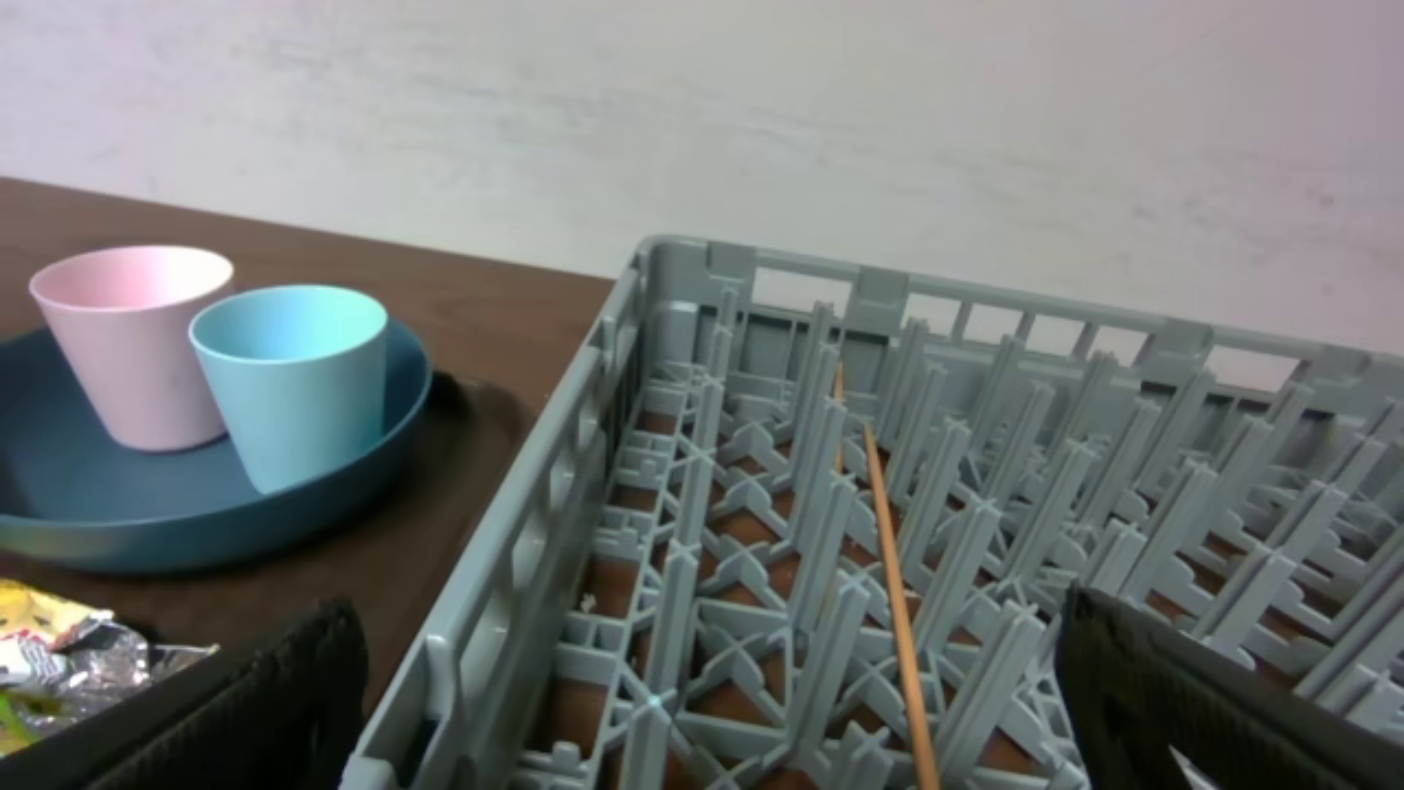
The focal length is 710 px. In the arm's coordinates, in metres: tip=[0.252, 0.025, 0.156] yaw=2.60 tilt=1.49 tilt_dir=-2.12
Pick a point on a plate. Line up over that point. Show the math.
Plate: at (95, 494)
Spot straight below the gripper: below the picture
Error right in the picture: about -0.258 m
Error up in the picture: about 0.189 m
Picture right, in the arm's axes = (cos(yaw), sin(yaw)) = (cos(2.60), sin(2.60)) = (-0.857, 0.516)
Picture up, in the arm's axes = (-sin(yaw), cos(yaw)) = (-0.516, -0.857)
Move = error right * picture right + error up * picture up = -0.258 * (-0.857, 0.516) + 0.189 * (-0.516, -0.857) = (0.124, -0.295) m
Target = tip + move = (0.252, 0.025) + (0.124, -0.295) = (0.376, -0.270) m
Length of the move = sqrt(0.124^2 + (-0.295)^2) = 0.320 m
Already lined up (within 0.02 m)? 0.320 >= 0.02, so no
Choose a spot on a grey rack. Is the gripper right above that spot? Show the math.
Grey rack: at (1269, 562)
Spot straight below the gripper: below the picture
Error right in the picture: about 0.254 m
Error up in the picture: about 0.160 m
Picture right, in the arm's axes = (cos(yaw), sin(yaw)) = (cos(2.60), sin(2.60)) = (-0.857, 0.516)
Picture up, in the arm's axes = (-sin(yaw), cos(yaw)) = (-0.516, -0.857)
Move = error right * picture right + error up * picture up = 0.254 * (-0.857, 0.516) + 0.160 * (-0.516, -0.857) = (-0.300, -0.006) m
Target = tip + move = (0.252, 0.025) + (-0.300, -0.006) = (-0.048, 0.019) m
Length of the move = sqrt((-0.300)^2 + (-0.006)^2) = 0.300 m
Lined up (within 0.02 m)? 0.300 >= 0.02, so no
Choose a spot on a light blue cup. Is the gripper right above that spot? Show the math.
Light blue cup: at (290, 339)
Spot straight below the gripper: below the picture
Error right in the picture: about -0.185 m
Error up in the picture: about 0.239 m
Picture right, in the arm's axes = (cos(yaw), sin(yaw)) = (cos(2.60), sin(2.60)) = (-0.857, 0.516)
Picture up, in the arm's axes = (-sin(yaw), cos(yaw)) = (-0.516, -0.857)
Move = error right * picture right + error up * picture up = -0.185 * (-0.857, 0.516) + 0.239 * (-0.516, -0.857) = (0.035, -0.300) m
Target = tip + move = (0.252, 0.025) + (0.035, -0.300) = (0.287, -0.275) m
Length of the move = sqrt(0.035^2 + (-0.300)^2) = 0.302 m
Lined up (within 0.02 m)? 0.302 >= 0.02, so no
